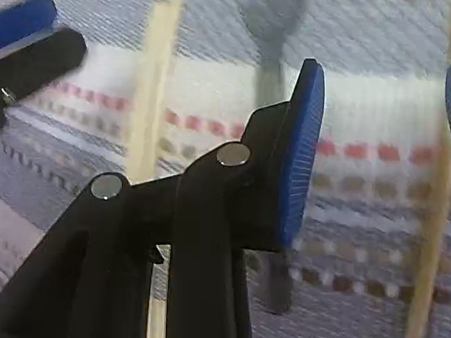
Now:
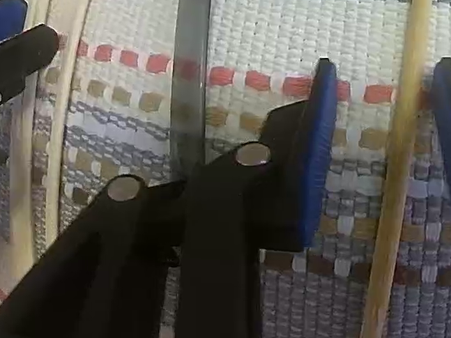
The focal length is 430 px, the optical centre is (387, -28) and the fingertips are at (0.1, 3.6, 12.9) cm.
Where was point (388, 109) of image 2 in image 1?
[428, 167]
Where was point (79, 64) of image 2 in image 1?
[168, 129]
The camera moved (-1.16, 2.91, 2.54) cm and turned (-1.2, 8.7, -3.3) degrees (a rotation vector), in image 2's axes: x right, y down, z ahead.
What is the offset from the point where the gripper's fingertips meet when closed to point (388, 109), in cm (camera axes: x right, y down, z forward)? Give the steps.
Same point in image 1: (428, 167)
Lens distortion: too large to triangulate
Depth ≈ 12.7 cm
Right of the camera ≈ 0.0 cm
Down from the camera ≈ 4.2 cm
From the fingertips = (right, down, depth) - fingertips = (0.0, 4.2, 12.7) - (0.1, 3.6, 12.9) = (-0.1, 0.6, -0.2) cm
Between the fingers? yes
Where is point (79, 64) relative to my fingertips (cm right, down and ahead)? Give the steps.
Same point in image 1: (168, 129)
Lens distortion: too large to triangulate
Depth ≈ 13.3 cm
Right of the camera ≈ -12.0 cm
Down from the camera ≈ 3.6 cm
From the fingertips = (right, down, depth) - fingertips = (-12.0, 3.6, 13.3) - (0.1, 3.6, 12.9) = (-12.1, 0.0, 0.4) cm
Between the fingers? no
